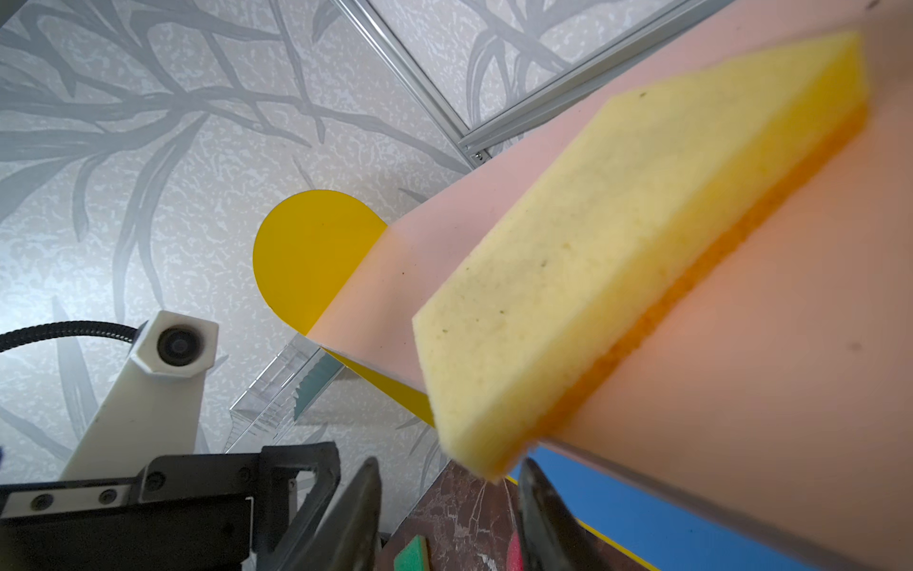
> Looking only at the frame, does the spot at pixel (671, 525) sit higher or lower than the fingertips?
lower
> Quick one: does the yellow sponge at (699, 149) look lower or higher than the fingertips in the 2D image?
higher
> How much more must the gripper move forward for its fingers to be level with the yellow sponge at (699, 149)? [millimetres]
20
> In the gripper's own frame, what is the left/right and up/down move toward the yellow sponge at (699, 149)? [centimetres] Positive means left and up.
[-6, 8]
